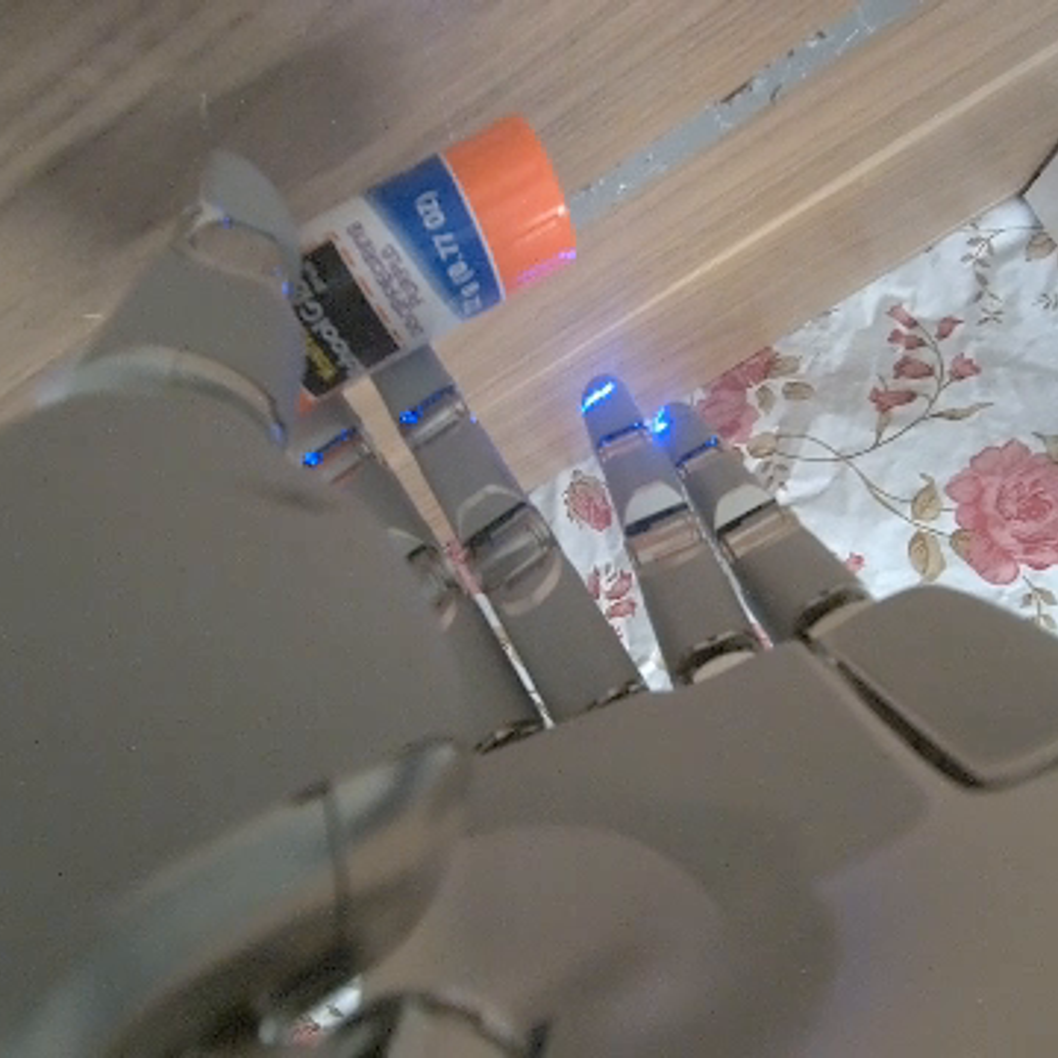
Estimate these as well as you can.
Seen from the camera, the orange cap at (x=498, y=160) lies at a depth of 5 inches.
